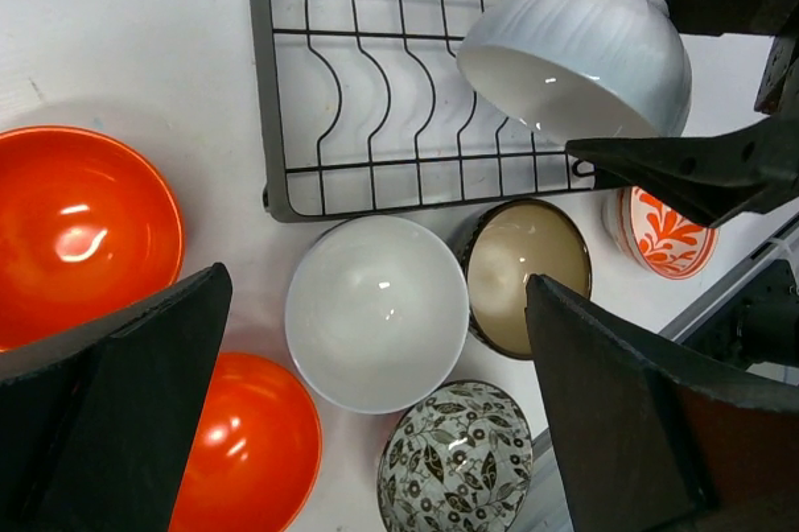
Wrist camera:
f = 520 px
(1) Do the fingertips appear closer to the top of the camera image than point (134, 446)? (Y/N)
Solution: Y.
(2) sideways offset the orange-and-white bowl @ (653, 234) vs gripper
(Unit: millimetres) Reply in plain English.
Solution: The lateral offset of the orange-and-white bowl @ (653, 234) from the gripper fingertips is 241 millimetres right.
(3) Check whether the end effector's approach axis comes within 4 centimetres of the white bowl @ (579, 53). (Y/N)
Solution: N
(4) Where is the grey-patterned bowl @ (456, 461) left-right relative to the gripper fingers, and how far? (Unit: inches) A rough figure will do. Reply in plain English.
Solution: Seen from the wrist camera, the grey-patterned bowl @ (456, 461) is offset from the fingertips by 2 inches right.
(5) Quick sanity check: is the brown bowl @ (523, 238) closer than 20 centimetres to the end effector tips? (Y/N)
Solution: N
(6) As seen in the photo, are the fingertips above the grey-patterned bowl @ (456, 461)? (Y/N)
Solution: Y.
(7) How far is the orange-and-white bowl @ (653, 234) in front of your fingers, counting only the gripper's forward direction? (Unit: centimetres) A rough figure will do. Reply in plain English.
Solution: Looking down the gripper's axis, the fingertips are behind the orange-and-white bowl @ (653, 234) by 22 centimetres.
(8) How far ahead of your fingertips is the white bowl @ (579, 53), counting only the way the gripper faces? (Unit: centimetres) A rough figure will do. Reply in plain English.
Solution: Along the gripper's pointing direction, the white bowl @ (579, 53) lies ahead of the fingertips by 10 centimetres.
